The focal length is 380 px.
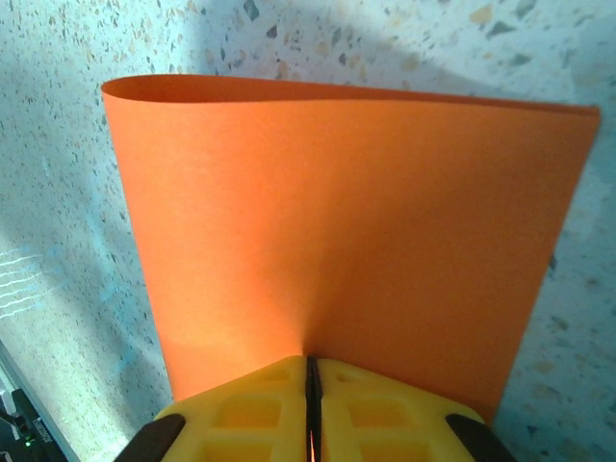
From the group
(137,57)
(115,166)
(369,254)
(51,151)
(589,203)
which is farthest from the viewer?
(51,151)

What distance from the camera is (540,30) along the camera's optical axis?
0.157 ft

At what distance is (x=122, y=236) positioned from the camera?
0.149 m

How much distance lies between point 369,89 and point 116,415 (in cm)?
24.3

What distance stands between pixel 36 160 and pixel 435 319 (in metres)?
0.218

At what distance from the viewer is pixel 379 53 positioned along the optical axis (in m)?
0.062

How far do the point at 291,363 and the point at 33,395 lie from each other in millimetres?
500

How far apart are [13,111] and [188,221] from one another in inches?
7.06

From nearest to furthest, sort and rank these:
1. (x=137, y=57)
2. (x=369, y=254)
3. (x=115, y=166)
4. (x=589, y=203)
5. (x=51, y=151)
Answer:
(x=589, y=203) → (x=369, y=254) → (x=137, y=57) → (x=115, y=166) → (x=51, y=151)

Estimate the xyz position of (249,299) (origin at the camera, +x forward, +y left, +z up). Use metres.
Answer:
(0.091, 0.014, -0.016)

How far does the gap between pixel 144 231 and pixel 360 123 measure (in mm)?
68

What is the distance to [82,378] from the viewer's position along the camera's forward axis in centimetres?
25.6

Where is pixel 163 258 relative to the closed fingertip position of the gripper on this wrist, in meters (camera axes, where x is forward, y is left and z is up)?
(0.009, 0.041, 0.028)

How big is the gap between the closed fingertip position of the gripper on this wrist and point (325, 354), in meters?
0.010

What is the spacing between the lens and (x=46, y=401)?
0.383 meters

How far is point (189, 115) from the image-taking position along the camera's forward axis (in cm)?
8.0

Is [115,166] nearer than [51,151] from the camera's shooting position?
Yes

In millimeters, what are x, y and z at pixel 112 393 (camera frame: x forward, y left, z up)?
(218, 115, -93)

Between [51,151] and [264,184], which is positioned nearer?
[264,184]

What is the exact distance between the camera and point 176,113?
81mm

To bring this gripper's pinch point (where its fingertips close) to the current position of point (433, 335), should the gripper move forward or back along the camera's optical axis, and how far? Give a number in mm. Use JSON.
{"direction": "back", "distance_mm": 24}

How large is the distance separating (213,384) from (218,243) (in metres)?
0.049

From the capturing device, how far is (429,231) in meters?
0.063

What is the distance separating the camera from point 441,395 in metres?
0.071

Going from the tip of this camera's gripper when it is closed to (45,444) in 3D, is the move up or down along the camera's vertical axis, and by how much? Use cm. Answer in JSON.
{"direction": "down", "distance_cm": 19.5}

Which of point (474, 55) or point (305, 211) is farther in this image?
point (305, 211)

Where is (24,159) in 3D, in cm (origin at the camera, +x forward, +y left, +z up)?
(21.0, 16.1, 4.3)
